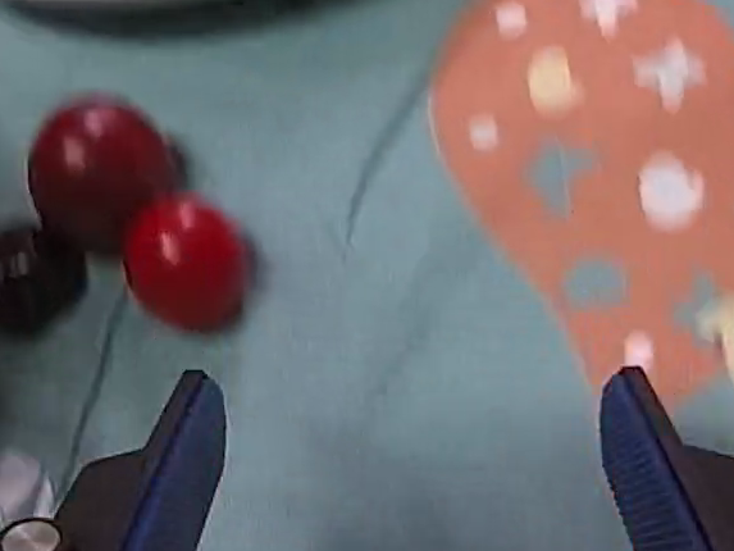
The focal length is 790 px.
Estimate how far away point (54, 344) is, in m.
0.192
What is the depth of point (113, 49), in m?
0.239
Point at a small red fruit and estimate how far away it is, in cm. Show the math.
Position in the image: (182, 254)
Endpoints: (185, 194), (185, 329)
Span in pixels = 329 - 194 = 135 px
Real span ~ 3.2 cm
Distance = focal length * real span / span in pixels = 790 * 3.2 / 135 = 18.7 cm
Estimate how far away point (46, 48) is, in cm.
24.4
